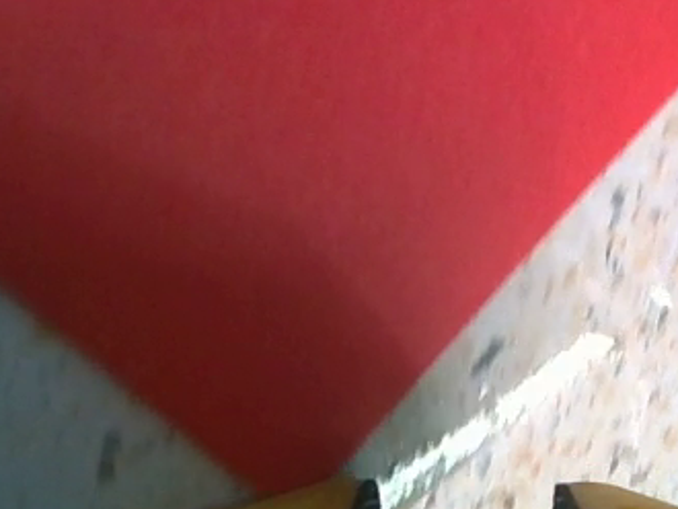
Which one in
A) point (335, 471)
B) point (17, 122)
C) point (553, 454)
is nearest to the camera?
point (17, 122)

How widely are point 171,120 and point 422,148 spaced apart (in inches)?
1.05

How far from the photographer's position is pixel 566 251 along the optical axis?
10.0cm

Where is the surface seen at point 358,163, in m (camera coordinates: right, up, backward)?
(0.002, 0.009, -0.080)

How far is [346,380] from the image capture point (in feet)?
0.288

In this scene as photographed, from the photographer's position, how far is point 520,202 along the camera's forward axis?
0.093 m

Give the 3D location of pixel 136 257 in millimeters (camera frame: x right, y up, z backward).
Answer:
(-17, 0, -72)

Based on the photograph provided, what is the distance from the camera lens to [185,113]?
0.070 meters

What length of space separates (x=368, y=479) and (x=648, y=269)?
0.050 m

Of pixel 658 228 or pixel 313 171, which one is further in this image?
pixel 658 228

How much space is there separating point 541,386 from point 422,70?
0.158 feet

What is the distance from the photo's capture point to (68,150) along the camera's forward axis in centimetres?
6.6

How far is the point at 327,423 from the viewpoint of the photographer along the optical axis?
0.088 m

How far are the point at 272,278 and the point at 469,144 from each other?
2.6 cm

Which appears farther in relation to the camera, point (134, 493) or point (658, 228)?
point (658, 228)

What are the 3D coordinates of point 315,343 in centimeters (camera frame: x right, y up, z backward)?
(-0.2, -0.9, -8.4)

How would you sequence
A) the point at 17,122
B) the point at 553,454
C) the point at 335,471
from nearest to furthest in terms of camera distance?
the point at 17,122, the point at 335,471, the point at 553,454

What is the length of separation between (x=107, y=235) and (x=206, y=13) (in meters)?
0.020

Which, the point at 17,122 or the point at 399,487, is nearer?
the point at 17,122

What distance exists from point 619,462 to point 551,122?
60 mm

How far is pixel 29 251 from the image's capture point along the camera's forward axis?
0.067 m

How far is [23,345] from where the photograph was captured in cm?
6.9

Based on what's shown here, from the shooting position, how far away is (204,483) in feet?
0.271
